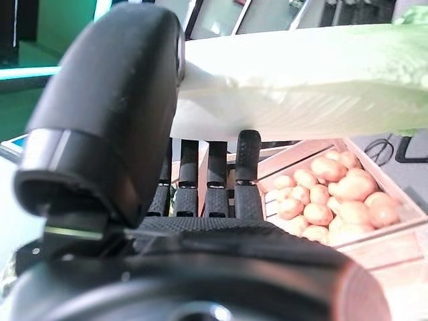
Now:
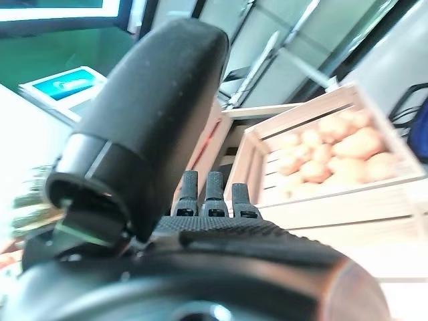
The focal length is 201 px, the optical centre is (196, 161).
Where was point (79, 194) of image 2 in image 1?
on the gripper
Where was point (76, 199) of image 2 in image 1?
on the gripper
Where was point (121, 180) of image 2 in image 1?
on the gripper
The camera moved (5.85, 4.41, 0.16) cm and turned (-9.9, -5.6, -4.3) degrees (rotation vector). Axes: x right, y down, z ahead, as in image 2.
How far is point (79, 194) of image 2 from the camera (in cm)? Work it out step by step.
Match in image 1: it moves with the camera, so can't triangulate
Estimated depth ≈ 5.1 cm
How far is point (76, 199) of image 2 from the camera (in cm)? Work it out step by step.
Match in image 1: it moves with the camera, so can't triangulate
Estimated depth ≈ 5.1 cm
